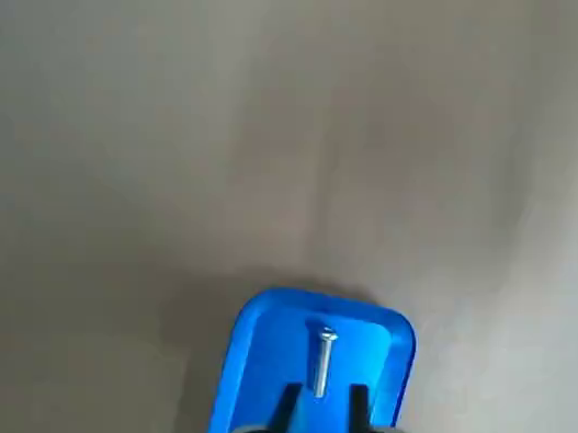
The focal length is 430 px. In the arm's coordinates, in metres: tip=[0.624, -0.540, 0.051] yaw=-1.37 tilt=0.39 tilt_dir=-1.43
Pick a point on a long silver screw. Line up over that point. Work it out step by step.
Long silver screw: at (321, 359)
Spot straight below the gripper: (304, 374)
Gap right in the image ~ 0.006 m
Gap up in the image ~ 0.007 m
Image right, in the arm's axes = (cos(yaw), sin(yaw)) = (cos(-1.37), sin(-1.37)) = (0.199, -0.980)
Image up, in the arm's axes = (-sin(yaw), cos(yaw)) = (0.980, 0.199)
Move = gap right * image right + gap up * image up = 0.006 * (0.199, -0.980) + 0.007 * (0.980, 0.199) = (0.008, -0.004) m
Goal = tip + move = (0.624, -0.540) + (0.008, -0.004) = (0.632, -0.544) m
Length of the move = sqrt(0.008**2 + (-0.004)**2) = 0.009 m
Already lined up (within 0.02 m)? 0.009 < 0.02, so yes
